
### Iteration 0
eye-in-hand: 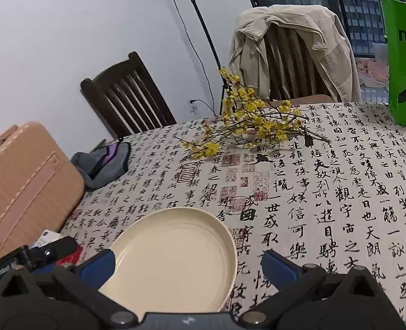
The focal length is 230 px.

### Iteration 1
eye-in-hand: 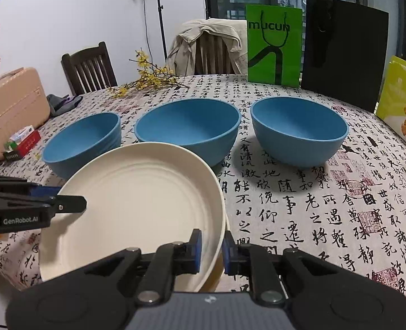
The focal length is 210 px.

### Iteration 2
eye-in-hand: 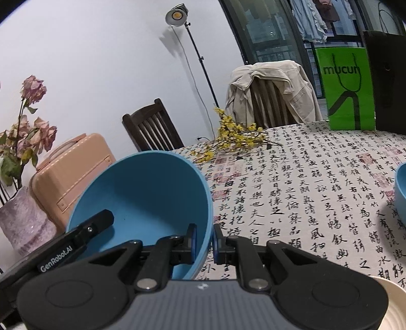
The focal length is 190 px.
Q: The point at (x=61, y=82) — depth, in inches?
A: 24.6 inches
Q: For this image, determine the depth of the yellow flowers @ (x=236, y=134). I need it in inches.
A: 24.2 inches
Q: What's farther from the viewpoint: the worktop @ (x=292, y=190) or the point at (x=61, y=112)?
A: the point at (x=61, y=112)
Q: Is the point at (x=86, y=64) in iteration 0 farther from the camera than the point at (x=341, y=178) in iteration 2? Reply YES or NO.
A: YES
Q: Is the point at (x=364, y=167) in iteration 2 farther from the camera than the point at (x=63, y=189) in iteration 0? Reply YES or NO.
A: NO
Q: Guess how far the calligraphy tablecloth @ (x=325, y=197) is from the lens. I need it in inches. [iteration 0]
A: 11.7 inches
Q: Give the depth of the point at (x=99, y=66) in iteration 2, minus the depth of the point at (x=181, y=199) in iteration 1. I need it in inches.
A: 26.1 inches
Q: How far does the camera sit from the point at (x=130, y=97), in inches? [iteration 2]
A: 41.8 inches
